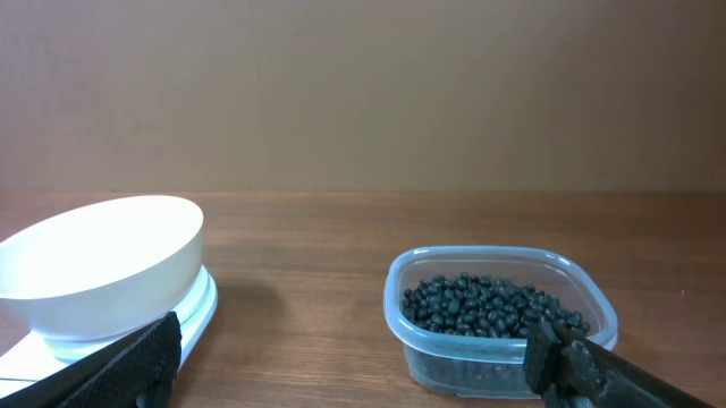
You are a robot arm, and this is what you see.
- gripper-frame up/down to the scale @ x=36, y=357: 170 mm down
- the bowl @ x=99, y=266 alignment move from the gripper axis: 267 mm left / 142 mm down
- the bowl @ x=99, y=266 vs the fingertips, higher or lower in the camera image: Higher
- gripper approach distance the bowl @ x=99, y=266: 238 mm
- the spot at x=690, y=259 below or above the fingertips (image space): Above
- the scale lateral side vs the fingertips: Left
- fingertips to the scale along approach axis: 147 mm
